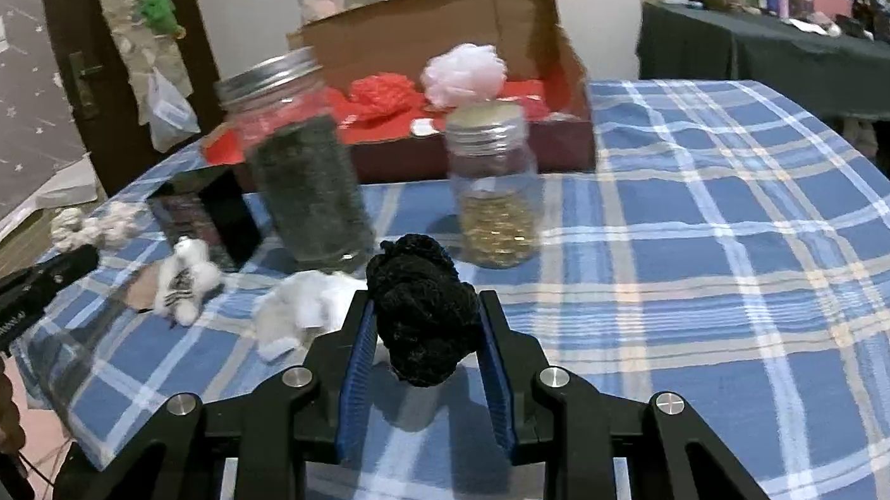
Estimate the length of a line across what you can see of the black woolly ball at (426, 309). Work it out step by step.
Physical size: about 4.6 cm
Edge pixels: (407, 234), (444, 380)
Size in pixels = sqrt((444 - 407)^2 + (380 - 234)^2) = 151 px
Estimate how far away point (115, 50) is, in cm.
107.7
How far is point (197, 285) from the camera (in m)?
0.212
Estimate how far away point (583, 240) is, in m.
0.202
